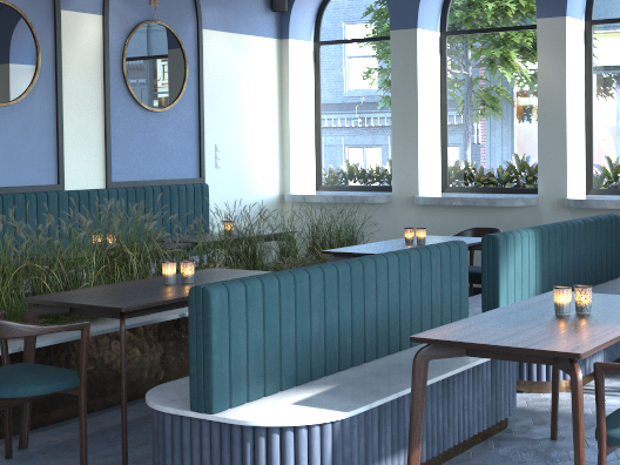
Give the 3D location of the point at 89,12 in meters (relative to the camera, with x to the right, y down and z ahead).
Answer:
(-1.92, -1.92, 9.14)

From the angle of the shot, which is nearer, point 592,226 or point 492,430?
point 492,430

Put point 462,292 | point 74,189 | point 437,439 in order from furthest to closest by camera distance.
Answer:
point 74,189
point 462,292
point 437,439

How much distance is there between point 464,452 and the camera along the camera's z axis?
507 cm

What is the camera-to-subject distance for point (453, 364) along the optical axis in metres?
4.94

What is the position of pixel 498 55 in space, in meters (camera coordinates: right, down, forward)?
(1.91, -1.79, 10.39)

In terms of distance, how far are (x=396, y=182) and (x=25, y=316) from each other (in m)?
5.46

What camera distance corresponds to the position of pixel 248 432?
4.06 m

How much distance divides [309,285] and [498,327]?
0.90 meters

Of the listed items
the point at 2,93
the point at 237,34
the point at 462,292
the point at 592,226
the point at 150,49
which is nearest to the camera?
the point at 462,292

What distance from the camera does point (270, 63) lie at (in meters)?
11.2

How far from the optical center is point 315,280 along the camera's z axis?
4.65m

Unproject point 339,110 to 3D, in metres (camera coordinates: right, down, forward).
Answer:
(0.34, -1.36, 11.57)

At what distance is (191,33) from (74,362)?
5.06 metres

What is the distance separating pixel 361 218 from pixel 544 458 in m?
6.14

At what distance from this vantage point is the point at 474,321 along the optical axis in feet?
14.2

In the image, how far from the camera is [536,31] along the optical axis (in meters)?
10.1

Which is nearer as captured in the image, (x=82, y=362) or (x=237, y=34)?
(x=82, y=362)

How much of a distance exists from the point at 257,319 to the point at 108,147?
5385 mm

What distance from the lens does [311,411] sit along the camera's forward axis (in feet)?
13.6

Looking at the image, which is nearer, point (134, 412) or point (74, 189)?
point (134, 412)

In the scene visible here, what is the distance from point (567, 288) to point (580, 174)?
5.68m

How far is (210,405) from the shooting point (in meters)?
4.12
